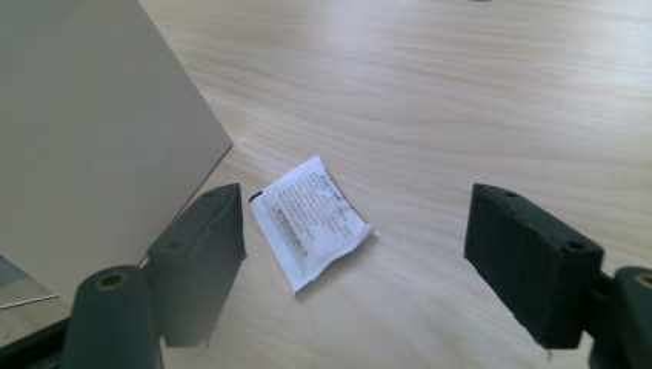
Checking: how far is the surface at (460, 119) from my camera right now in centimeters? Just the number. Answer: 20.2
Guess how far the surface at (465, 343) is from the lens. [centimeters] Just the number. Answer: 14.0
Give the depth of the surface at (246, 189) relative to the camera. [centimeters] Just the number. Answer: 20.6
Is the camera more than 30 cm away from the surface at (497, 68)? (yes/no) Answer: no
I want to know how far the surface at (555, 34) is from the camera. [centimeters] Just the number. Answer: 22.3
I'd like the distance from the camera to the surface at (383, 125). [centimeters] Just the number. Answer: 21.2
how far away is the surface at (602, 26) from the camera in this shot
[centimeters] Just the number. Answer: 21.9
